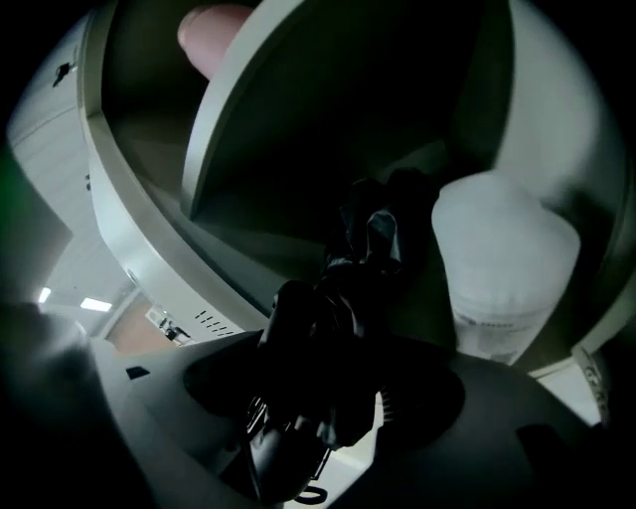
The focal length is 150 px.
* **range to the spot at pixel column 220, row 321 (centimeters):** 15.5
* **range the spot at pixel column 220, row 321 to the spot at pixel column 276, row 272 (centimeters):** 10.0
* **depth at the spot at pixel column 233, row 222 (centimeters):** 18.5
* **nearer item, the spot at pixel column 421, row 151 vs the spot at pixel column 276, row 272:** spot at pixel column 276, row 272
